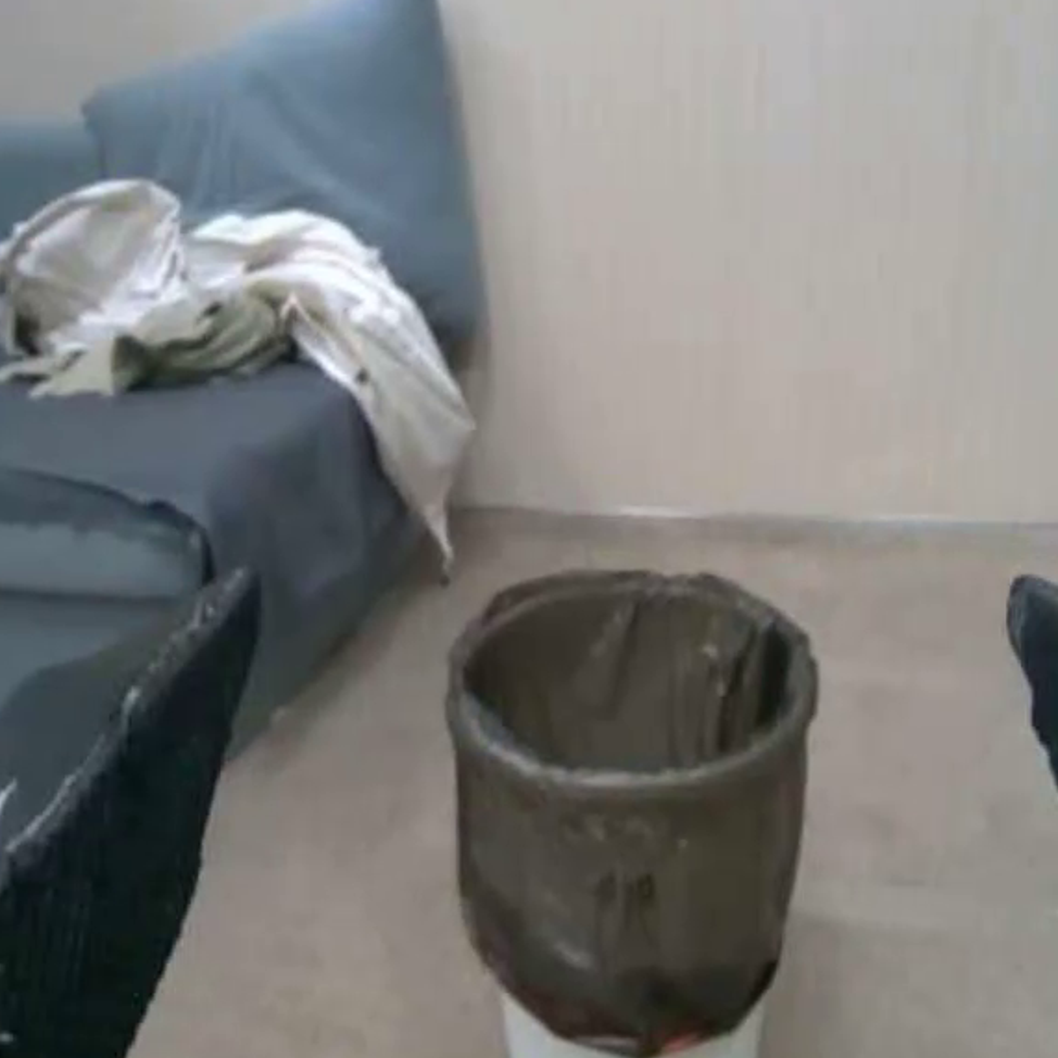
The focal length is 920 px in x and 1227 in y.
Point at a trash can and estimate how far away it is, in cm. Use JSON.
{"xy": [627, 710], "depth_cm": 75.9}
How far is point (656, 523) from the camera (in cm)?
161.6
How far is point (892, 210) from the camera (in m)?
1.444
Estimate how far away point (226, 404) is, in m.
1.143
